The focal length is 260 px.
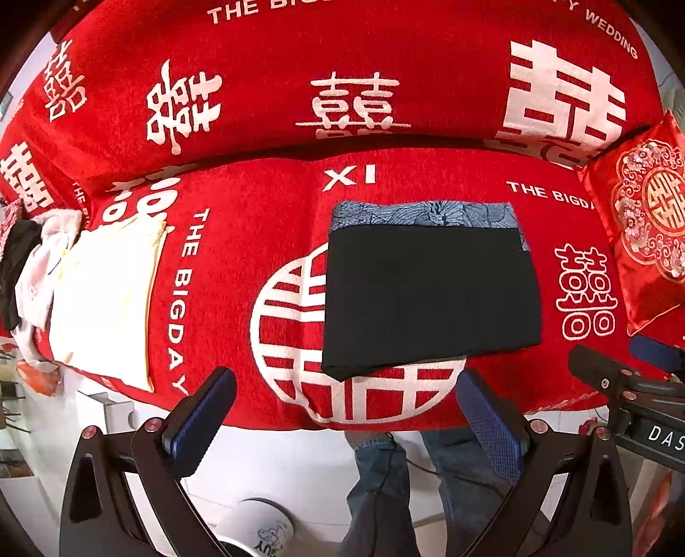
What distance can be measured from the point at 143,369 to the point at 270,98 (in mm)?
535

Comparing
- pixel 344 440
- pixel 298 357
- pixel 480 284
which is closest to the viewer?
pixel 480 284

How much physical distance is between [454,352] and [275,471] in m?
0.788

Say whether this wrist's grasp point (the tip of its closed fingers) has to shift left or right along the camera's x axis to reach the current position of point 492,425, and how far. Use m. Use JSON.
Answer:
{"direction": "right", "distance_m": 0.054}

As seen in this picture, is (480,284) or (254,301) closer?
(480,284)

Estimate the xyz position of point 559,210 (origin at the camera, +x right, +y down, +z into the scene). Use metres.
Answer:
(0.430, -0.162, 0.380)

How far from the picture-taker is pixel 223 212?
43.9 centimetres

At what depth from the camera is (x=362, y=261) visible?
0.306m

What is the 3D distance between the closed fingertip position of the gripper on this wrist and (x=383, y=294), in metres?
0.176

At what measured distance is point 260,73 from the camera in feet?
1.080

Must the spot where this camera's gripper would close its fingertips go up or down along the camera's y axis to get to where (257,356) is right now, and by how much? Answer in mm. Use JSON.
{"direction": "down", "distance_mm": 60}

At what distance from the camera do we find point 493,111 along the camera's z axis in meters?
0.350

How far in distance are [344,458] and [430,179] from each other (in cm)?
80.2

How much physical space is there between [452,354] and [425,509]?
767 mm

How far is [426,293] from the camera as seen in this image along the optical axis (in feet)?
0.964

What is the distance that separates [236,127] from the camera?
1.306ft

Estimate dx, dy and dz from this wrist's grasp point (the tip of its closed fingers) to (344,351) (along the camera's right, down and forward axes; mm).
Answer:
(0, 32, 163)

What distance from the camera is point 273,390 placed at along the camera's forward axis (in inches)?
14.17

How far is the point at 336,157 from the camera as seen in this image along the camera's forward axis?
1.585 feet

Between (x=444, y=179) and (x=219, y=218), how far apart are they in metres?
0.415

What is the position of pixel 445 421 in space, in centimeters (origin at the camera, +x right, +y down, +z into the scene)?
(15.6, 20.0, 35.2)

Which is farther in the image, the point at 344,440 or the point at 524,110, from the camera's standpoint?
the point at 344,440

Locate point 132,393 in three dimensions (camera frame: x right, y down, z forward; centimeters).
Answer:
(-44.5, 21.3, 38.9)

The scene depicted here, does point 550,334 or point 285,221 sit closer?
point 550,334

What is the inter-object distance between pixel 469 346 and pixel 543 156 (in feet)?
1.778

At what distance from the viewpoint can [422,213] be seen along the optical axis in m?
0.313

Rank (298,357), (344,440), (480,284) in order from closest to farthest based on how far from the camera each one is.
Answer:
(480,284)
(298,357)
(344,440)
